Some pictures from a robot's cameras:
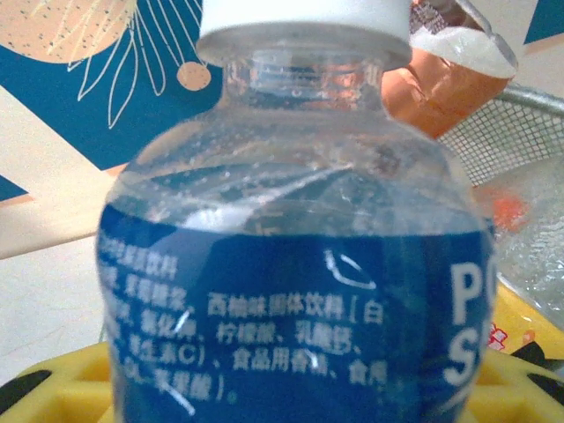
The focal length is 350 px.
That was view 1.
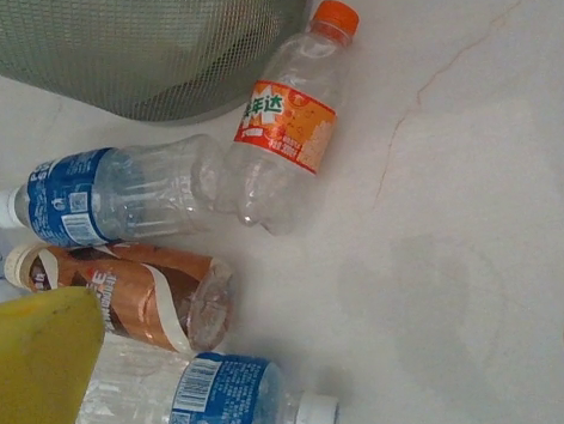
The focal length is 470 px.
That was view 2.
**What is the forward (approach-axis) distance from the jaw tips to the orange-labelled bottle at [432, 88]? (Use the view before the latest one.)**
Approximately 0.07 m.

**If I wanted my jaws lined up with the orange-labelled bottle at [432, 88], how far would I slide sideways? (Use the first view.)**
Right: 0.06 m.

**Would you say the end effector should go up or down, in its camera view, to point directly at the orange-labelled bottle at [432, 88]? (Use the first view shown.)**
Up.

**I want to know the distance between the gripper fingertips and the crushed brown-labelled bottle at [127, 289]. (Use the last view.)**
Approximately 0.22 m.

